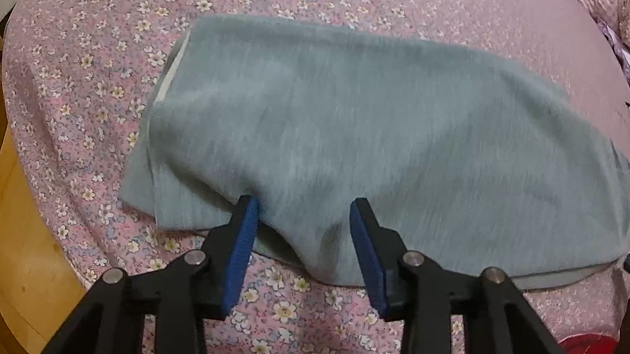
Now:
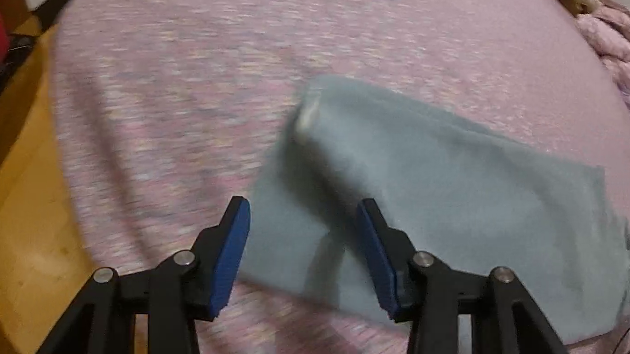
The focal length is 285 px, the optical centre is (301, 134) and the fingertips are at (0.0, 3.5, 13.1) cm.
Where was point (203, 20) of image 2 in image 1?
out of view
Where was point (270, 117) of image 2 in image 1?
[156, 63]
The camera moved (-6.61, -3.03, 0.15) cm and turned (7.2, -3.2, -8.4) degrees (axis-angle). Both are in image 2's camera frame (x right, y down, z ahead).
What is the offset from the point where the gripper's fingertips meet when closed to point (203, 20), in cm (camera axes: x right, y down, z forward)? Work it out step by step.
Same point in image 1: out of view, so can't triangulate
Depth by eye ≈ 22.5 cm
Right of the camera ≈ -8.5 cm
Down from the camera ≈ -9.9 cm
Offset = (right, down, depth) - fingertips = (-8.5, -9.9, 22.5) - (0.0, 3.5, 13.1) = (-8.5, -13.4, 9.4) cm
Would the fingertips close on that exact spot? no
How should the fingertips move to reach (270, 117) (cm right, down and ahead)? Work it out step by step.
Same point in image 1: (156, 63)
Lens distortion: too large to triangulate
Depth by eye ≈ 19.0 cm
Right of the camera = (x - centre x) · depth / focal length = (270 - 301) · 19.0 / 285 = -2.1 cm
Down from the camera = (y - centre y) · depth / focal length = (117 - 134) · 19.0 / 285 = -1.1 cm
Offset = (right, down, depth) - fingertips = (-2.1, -1.1, 19.0) - (0.0, 3.5, 13.1) = (-2.1, -4.6, 5.9) cm
Would the fingertips close on that exact spot? no
